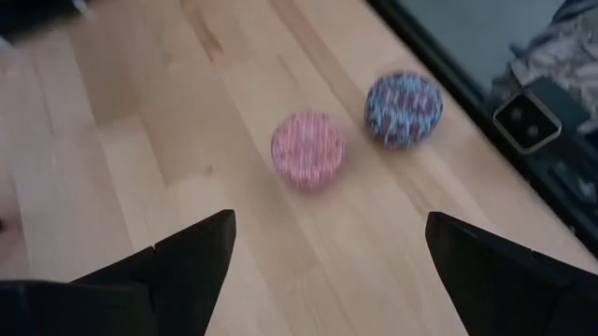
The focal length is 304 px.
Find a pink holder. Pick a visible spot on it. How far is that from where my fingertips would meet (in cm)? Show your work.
Where the fingertips would meet: pixel (329, 223), depth: about 11.0 cm
Pink holder: pixel (308, 151), depth: about 24.7 cm
Forward = object depth - fingertip depth = 24.7 - 11.0 = 13.7 cm
Right of the fingertips: about -0.4 cm
Down from the fingertips: about -3.5 cm
Straight-line distance = sqrt(forward^2 + right^2 + down^2) = sqrt(13.7^2 + (-0.4)^2 + (-3.5)^2) = 14.1 cm
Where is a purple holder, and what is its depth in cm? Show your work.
Position in the image: (403, 108)
Opposite edges: (365, 109), (442, 109)
Span in the image = 442 - 365 = 77 px
Real span: about 6.2 cm
Depth = focal length * real span / span in the image = 304 * 6.2 / 77 = 24.5 cm
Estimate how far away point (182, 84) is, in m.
0.333
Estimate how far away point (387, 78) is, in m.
0.260
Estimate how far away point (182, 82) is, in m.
0.333
